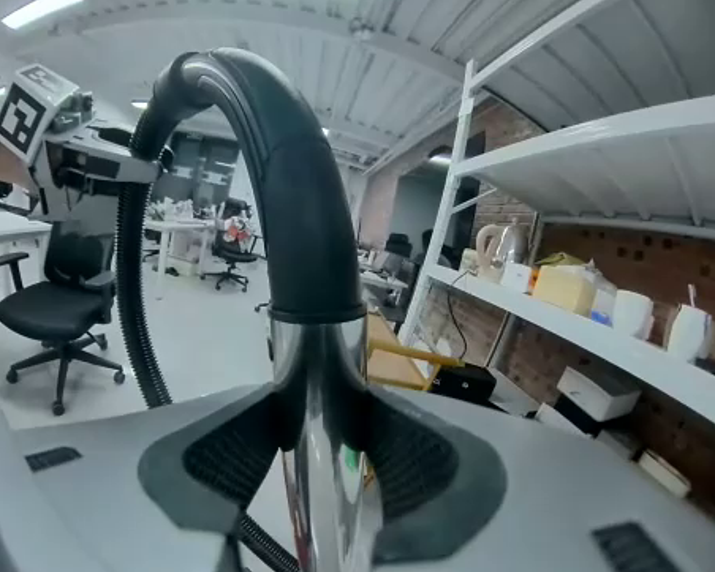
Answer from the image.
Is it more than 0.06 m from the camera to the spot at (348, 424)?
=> Yes
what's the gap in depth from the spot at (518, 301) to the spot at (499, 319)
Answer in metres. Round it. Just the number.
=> 0.79
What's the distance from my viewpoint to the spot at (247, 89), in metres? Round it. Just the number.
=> 0.08
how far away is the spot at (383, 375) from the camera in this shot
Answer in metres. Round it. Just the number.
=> 0.73
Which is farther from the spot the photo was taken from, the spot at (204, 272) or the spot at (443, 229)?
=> spot at (204, 272)
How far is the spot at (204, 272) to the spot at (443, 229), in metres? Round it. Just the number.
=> 3.20
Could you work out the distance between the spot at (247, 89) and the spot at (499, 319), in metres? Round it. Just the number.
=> 1.57
